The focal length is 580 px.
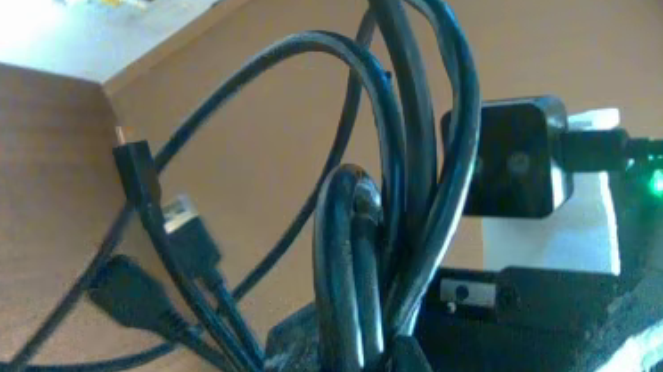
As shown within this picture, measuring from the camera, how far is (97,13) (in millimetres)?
770

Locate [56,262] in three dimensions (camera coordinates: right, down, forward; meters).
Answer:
(-0.310, 0.086, 0.677)

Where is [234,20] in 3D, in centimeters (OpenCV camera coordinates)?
(-15.0, -25.9, 90.6)

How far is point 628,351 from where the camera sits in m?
0.130

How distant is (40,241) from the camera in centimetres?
67.1

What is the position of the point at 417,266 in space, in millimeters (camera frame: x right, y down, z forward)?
(15, 14, 102)

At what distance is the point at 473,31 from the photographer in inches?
31.43

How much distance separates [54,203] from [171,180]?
226 millimetres

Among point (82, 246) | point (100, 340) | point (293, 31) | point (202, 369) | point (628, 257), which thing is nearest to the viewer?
point (628, 257)

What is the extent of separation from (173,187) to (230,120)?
0.142 metres

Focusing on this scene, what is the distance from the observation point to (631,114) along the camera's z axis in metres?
0.732

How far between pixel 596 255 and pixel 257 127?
0.727 m

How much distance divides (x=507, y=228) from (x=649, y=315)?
80mm

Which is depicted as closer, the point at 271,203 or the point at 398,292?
the point at 398,292

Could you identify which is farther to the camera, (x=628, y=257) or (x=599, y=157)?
(x=628, y=257)

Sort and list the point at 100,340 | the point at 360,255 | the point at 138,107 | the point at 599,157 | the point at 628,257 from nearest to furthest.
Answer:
the point at 360,255, the point at 599,157, the point at 628,257, the point at 100,340, the point at 138,107

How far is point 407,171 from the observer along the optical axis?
0.109 meters

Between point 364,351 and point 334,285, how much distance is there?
0.011 m

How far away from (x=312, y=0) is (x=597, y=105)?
439mm

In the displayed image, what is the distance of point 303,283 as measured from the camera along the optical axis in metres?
0.865

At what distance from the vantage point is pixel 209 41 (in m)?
0.917

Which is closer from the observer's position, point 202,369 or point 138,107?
point 202,369

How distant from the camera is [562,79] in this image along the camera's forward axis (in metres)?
0.760
